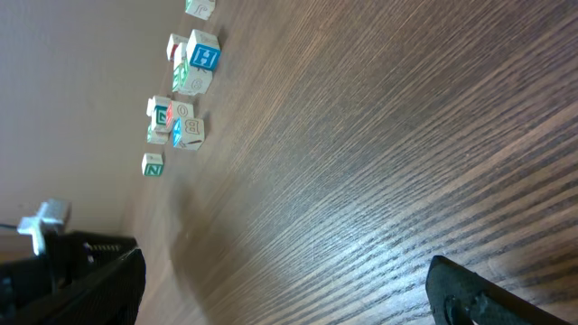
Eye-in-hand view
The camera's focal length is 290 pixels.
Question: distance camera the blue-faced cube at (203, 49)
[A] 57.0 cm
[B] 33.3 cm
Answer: B

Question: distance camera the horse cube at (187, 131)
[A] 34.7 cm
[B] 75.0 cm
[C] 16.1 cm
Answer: A

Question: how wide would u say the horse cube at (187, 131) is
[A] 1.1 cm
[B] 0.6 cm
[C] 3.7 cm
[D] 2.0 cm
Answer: C

